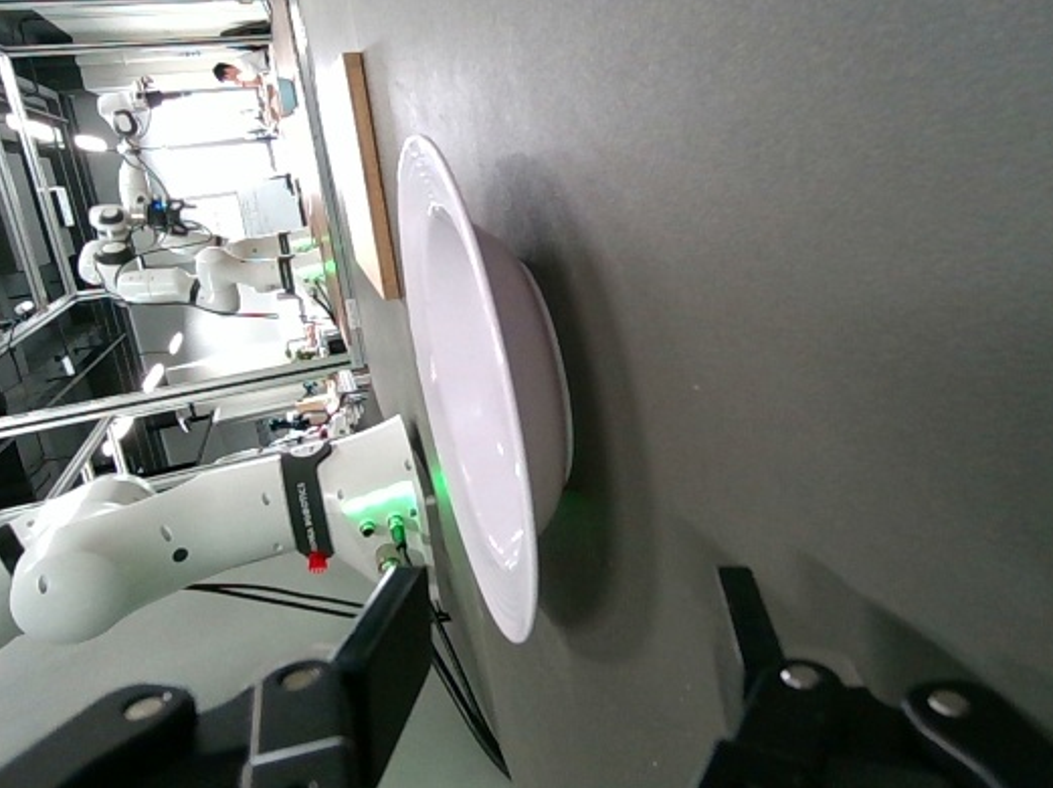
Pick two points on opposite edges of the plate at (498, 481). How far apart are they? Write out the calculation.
True size ~ 14.5 cm
Edges: (452, 175), (537, 601)
Size in the image = sqrt((537 - 452)**2 + (601 - 175)**2) = 434 px
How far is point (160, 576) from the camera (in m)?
0.78
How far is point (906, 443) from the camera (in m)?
0.13
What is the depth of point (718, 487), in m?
0.20
